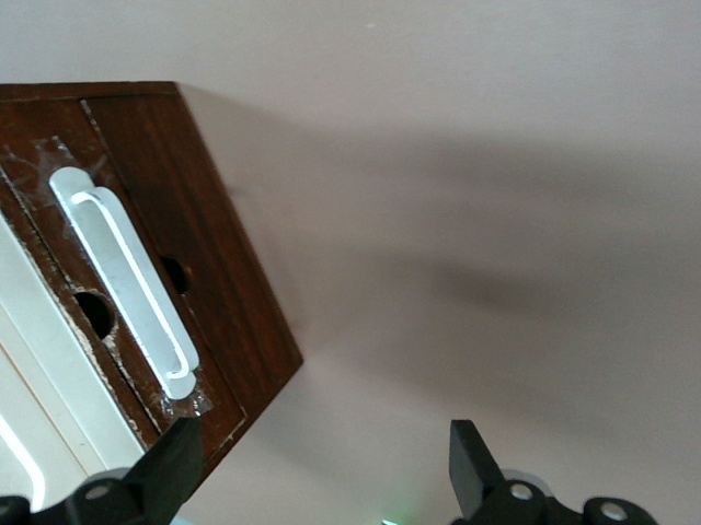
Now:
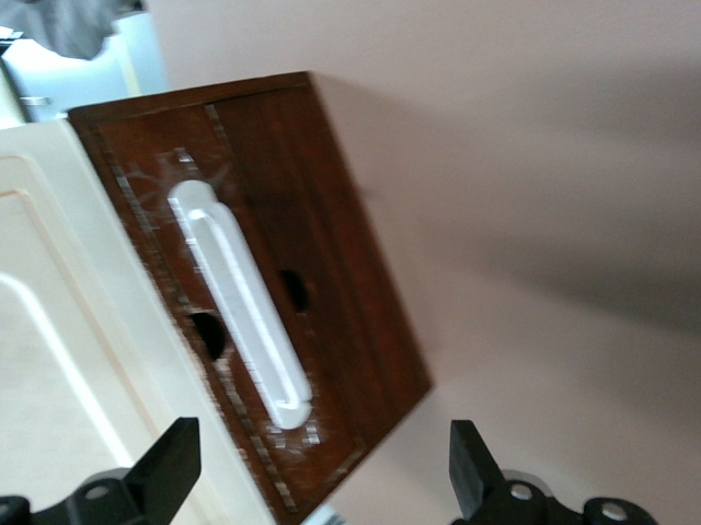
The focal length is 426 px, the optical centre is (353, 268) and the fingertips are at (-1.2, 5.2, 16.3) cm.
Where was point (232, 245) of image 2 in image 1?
[120, 228]
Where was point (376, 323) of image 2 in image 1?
[249, 305]
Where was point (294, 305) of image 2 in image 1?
[175, 287]
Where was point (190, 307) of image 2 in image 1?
[72, 286]
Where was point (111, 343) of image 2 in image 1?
out of view
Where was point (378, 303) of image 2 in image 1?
[250, 287]
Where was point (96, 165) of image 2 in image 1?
out of view
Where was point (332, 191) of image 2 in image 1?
[203, 188]
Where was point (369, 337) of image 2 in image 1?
[244, 317]
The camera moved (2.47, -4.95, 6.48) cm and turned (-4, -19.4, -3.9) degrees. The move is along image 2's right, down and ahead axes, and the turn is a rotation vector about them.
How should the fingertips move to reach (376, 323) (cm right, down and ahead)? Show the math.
In image 1: (249, 305)
Lens distortion: small
With the camera's turn undone = (249, 305) rotated by (4, 19.4, 3.9) degrees = (394, 272)
Disparity in y = 272 - 323 = -51 px
Pixels from centre = 272 - 268 = 4 px
Depth = (focal length × move down - pixels from centre × move ahead) / disparity = (426 × (-4.95) - 4 × 6.48) / (-51) = (-2108.7 - 25.92) / (-51) = -2134.62 / (-51) = 41.9 cm
Right of the camera = (x - centre x) × depth / focal length = (376 - 353) × 41.9 / 426 = 2.3 cm
Down from the camera = (y - centre y) × depth / focal length = (323 - 268) × 41.9 / 426 = 5.4 cm
From the fingertips = (right, down, depth) - fingertips = (2.3, 5.4, 41.9) - (-1.2, 5.2, 16.3) = (3.5, 0.2, 25.6) cm
If I closed now, would that point be between the fingertips? no
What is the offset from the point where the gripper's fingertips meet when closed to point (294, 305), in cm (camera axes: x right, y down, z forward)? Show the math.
In image 1: (175, 287)
Lens distortion: small
With the camera's turn undone = (175, 287) rotated by (4, 19.4, 3.9) degrees = (329, 250)
Disparity in y = 250 - 305 = -55 px
Pixels from centre = 250 - 268 = -18 px
Depth = (focal length × move down - pixels from centre × move ahead) / disparity = (426 × (-4.95) - (-18) × 6.48) / (-55) = (-2108.7 - (-116.64)) / (-55) = -1992.06 / (-55) = 36.2 cm
Right of the camera = (x - centre x) × depth / focal length = (294 - 353) × 36.2 / 426 = -5.0 cm
Down from the camera = (y - centre y) × depth / focal length = (305 - 268) × 36.2 / 426 = 3.1 cm
From the fingertips = (right, down, depth) - fingertips = (-5.0, 3.1, 36.2) - (-1.2, 5.2, 16.3) = (-3.8, -2.1, 19.9) cm
If I closed now, would that point be between the fingertips? no
